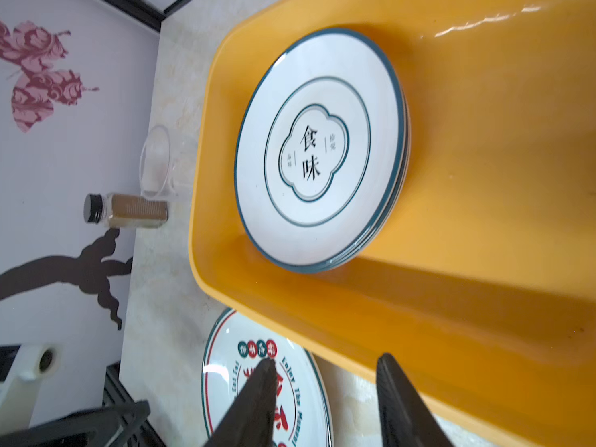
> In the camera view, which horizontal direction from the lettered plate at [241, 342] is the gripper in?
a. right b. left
a.
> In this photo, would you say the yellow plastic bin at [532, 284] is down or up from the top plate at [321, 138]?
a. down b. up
a.
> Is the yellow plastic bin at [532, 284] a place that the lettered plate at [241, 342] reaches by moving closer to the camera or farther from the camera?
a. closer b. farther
a.
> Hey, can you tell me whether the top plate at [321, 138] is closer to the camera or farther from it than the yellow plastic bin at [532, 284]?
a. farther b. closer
a.
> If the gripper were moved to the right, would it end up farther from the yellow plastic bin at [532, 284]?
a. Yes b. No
b.
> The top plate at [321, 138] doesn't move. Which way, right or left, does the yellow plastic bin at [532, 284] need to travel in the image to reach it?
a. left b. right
a.
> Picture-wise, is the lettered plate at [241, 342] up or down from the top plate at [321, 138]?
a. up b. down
b.
